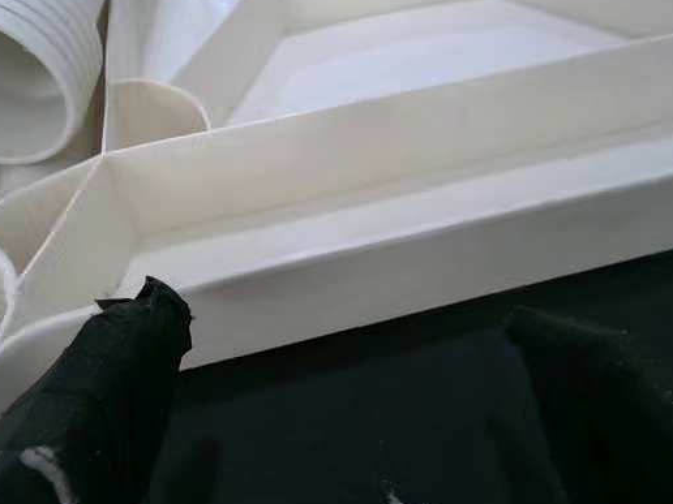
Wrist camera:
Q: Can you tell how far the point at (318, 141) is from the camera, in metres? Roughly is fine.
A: 0.17 m, roughly.
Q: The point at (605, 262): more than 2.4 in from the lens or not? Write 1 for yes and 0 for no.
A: 1
